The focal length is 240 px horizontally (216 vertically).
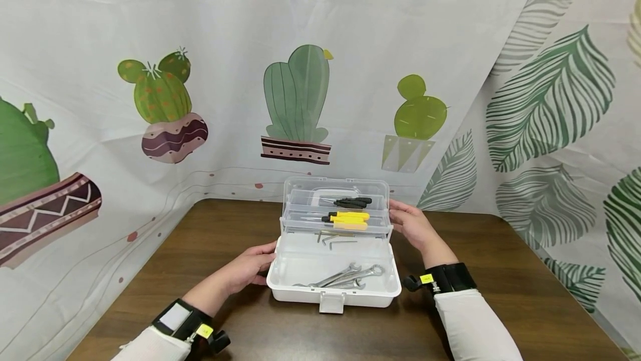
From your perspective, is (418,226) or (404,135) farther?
(404,135)

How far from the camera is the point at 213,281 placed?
431 mm

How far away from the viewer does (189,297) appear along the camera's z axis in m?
0.41

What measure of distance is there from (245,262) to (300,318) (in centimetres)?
16.6

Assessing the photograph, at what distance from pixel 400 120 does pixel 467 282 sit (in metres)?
0.40

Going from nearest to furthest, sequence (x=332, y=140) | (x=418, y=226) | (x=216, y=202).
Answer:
(x=418, y=226), (x=332, y=140), (x=216, y=202)

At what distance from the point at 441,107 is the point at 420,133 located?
0.260ft

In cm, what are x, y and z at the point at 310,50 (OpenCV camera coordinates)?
(-3.0, -29.6, 49.0)

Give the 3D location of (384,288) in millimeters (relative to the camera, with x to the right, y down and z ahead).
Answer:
(132, 266, 537)

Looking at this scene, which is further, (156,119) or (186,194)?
(186,194)

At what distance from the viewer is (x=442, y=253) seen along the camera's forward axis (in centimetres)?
47.9

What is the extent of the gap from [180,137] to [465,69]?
2.166 feet

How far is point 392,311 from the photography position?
49.9cm

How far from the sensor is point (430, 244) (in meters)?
0.49

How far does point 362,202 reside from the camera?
1.883ft

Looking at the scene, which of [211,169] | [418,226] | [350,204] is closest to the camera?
[418,226]

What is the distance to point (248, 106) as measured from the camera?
579 millimetres

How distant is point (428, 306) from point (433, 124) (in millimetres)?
456

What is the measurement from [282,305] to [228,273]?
0.466 ft

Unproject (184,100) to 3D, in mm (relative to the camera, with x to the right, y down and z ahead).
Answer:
(-318, -201, 541)

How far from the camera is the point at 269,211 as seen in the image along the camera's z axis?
2.486 feet

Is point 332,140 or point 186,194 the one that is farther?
point 186,194

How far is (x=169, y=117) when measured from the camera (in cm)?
52.7
